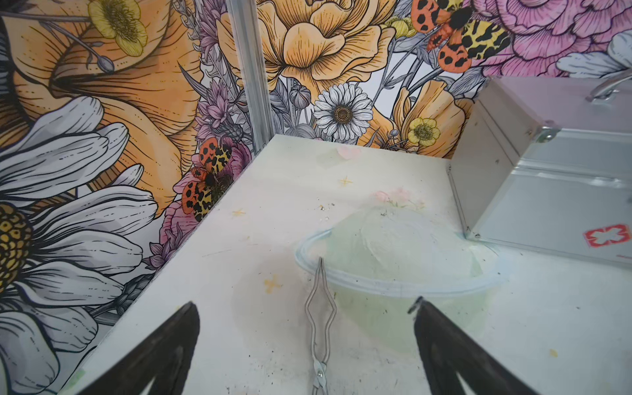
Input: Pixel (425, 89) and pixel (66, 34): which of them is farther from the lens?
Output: pixel (425, 89)
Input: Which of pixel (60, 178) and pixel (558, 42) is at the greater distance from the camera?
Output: pixel (558, 42)
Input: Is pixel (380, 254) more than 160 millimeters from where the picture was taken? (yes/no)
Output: yes
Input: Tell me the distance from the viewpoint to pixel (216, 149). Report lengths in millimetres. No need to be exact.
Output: 430
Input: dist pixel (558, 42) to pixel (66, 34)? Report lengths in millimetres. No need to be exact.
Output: 595
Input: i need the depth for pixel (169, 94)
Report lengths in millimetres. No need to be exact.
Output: 316
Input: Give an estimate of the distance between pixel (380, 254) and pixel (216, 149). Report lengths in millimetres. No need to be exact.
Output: 342
